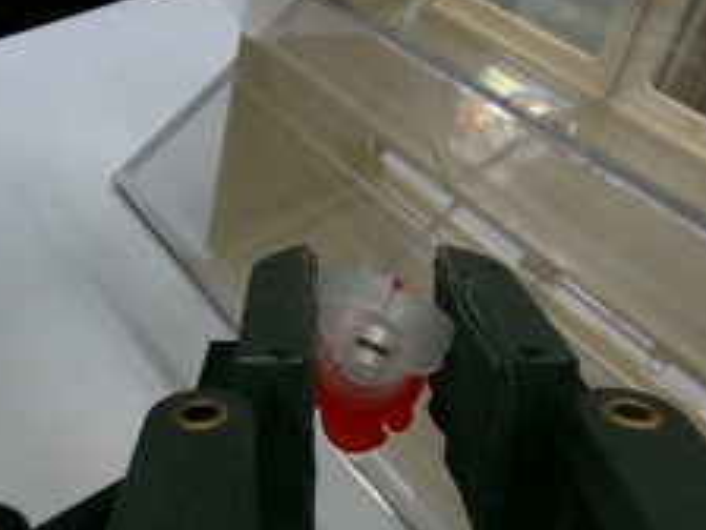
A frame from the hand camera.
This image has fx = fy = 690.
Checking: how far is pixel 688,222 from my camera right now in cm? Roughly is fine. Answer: 13 cm
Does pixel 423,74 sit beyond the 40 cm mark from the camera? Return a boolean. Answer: false
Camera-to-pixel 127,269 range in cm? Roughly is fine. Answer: 38 cm
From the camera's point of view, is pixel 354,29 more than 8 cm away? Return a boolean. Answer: true
